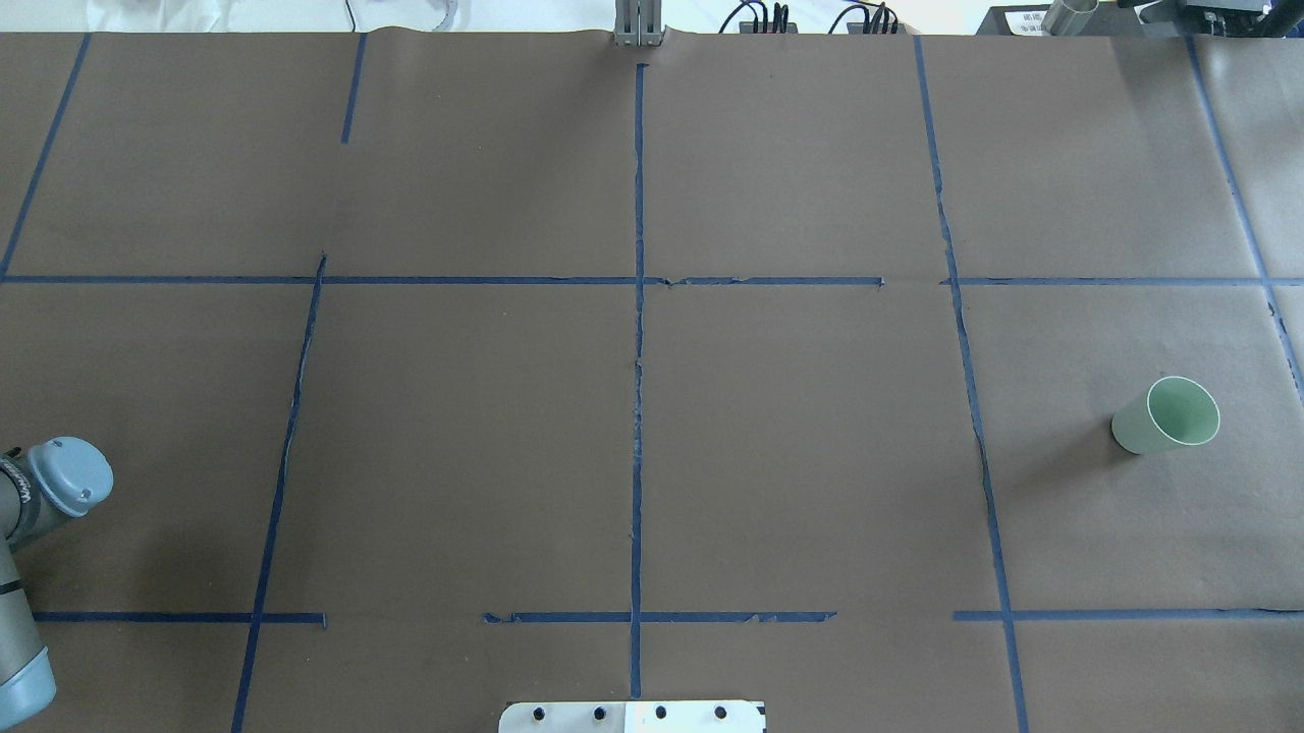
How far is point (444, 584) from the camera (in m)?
0.77
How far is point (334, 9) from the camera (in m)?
1.20
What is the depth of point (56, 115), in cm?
98.1
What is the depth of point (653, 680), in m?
0.74
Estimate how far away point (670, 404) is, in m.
0.84
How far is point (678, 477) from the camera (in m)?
0.82
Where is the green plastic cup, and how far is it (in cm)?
(1133, 430), 79.0 cm
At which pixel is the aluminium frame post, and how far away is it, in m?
(637, 22), 0.989 m
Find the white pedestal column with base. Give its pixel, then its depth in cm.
(579, 716), 71.0 cm
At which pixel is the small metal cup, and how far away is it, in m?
(1060, 19), 1.077 m
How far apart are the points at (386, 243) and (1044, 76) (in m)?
0.95
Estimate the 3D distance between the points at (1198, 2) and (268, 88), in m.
1.47
